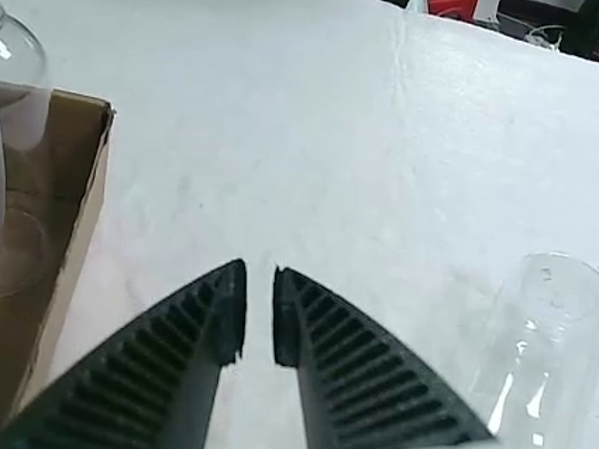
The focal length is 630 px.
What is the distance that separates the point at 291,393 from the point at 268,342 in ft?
0.07

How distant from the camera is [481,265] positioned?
290 millimetres

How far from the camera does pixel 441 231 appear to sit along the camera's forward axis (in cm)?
29.8

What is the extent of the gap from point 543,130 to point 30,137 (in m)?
0.30

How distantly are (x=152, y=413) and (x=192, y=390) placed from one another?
0.01 metres

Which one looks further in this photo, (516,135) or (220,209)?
(516,135)

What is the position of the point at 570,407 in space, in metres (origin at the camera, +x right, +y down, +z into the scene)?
(0.103, 0.069, 0.250)

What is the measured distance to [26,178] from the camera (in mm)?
194

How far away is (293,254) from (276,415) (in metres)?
0.07

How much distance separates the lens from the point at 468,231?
302 millimetres

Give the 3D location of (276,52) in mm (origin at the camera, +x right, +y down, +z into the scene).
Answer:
(-13, -100, 364)

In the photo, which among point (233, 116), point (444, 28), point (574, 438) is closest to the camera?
point (574, 438)

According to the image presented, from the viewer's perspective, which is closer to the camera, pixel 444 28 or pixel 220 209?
pixel 220 209

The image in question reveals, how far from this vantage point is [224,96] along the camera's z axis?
0.32 metres

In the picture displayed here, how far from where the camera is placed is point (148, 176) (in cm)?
27.5

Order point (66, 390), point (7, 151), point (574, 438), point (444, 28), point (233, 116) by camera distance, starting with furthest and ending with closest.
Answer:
point (444, 28) → point (233, 116) → point (574, 438) → point (7, 151) → point (66, 390)

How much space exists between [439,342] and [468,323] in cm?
1.9

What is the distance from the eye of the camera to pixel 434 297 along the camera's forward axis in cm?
27.0

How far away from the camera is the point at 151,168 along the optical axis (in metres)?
0.28

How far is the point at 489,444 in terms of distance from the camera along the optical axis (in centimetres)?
8.3

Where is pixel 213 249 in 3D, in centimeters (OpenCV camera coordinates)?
(-3.5, 1.0, 25.7)

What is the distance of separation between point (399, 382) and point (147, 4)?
0.32 m
